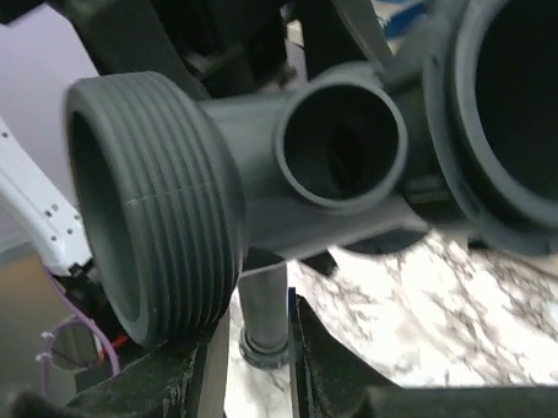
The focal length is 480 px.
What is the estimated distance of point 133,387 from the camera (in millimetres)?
78

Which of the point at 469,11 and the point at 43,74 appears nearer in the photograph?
the point at 469,11

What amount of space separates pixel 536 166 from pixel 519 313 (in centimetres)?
52.0

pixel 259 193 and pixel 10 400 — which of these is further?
pixel 259 193

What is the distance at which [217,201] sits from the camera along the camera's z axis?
102 mm

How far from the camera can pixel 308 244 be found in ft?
0.434

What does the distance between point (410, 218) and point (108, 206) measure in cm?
8.6

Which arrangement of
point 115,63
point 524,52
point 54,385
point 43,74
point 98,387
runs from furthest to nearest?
point 43,74 > point 54,385 > point 115,63 > point 524,52 > point 98,387

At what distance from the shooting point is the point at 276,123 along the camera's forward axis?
0.119 meters

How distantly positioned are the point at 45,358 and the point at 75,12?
606mm

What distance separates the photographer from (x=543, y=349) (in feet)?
1.763

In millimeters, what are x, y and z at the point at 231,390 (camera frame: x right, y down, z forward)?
(-57, 216, 559)

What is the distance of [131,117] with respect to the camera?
0.100 metres

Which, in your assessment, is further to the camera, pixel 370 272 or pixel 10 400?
pixel 370 272

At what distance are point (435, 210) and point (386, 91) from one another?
3.2 cm

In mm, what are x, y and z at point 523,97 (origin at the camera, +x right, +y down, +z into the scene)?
(65, -30, 131)

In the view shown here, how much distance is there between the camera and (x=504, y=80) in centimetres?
13.0

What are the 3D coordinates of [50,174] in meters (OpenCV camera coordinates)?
(-0.377, -0.056, 0.796)

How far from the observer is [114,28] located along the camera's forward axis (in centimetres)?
14.2

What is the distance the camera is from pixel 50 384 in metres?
0.598

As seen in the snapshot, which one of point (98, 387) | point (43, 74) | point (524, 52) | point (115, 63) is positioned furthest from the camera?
point (43, 74)

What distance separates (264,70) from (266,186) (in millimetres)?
123

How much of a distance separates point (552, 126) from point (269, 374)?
499mm
